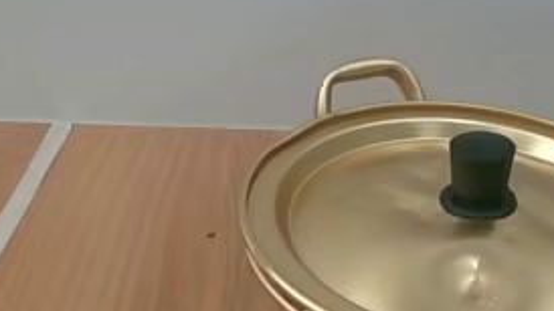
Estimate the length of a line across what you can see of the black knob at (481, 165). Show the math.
Real size: about 3.1 cm
Edges: (476, 218), (485, 132)
Size in pixels = sqrt((485 - 476)^2 + (218 - 132)^2) = 86 px
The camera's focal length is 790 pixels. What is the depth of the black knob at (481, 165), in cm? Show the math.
Distance = focal length * real size / size in pixels = 790 * 3.1 / 86 = 28.5 cm
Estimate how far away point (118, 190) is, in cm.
43.1
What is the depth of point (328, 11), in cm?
46.0
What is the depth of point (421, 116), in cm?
35.6
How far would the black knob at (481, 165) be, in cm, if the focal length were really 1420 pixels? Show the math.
Distance = focal length * real size / size in pixels = 1420 * 3.1 / 86 = 51.2 cm
